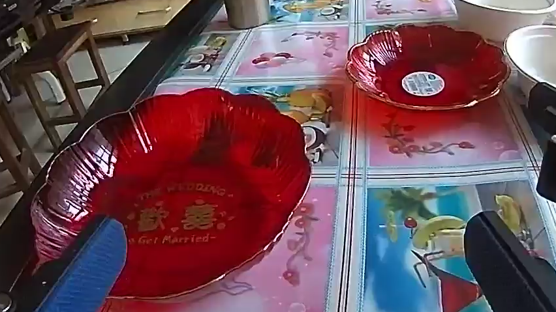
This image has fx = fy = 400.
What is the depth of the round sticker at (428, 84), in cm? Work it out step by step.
True size ≈ 4.4 cm
Edge pixels: (401, 84), (444, 84)
Apparent size = 444 - 401 = 43 px
Depth = focal length · true size / apparent size = 400 · 4.4 / 43 = 40.9 cm
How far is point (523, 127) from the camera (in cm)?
31.4
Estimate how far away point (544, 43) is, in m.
0.362
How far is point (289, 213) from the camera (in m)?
0.231
